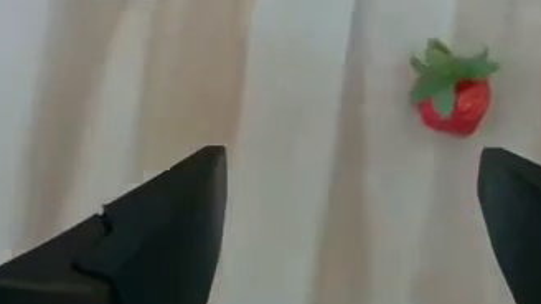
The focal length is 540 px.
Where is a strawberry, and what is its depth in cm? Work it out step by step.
Position in the image: (451, 90)
Edge pixels: (440, 132), (456, 56)
Size in the image = √((456 − 440)² + (132 − 56)²) = 78 px
Physical size ≈ 3.2 cm
Depth = focal length × physical size / size in the image = 540 × 3.2 / 78 = 22.2 cm
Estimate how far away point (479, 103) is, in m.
0.217
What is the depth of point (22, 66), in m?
0.228
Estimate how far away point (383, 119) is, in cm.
24.2
